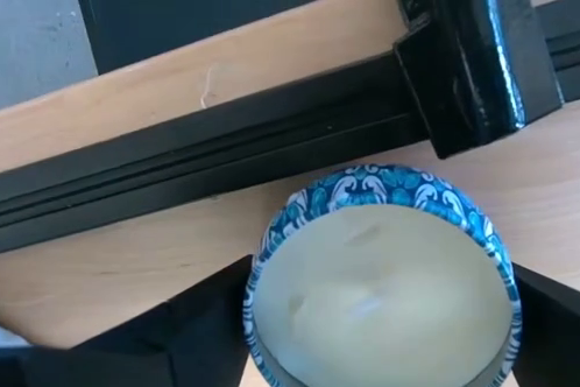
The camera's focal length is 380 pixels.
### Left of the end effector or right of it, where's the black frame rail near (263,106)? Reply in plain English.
I'd say left.

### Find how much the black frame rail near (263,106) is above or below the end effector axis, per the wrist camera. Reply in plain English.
A correction of 4.8 cm up.

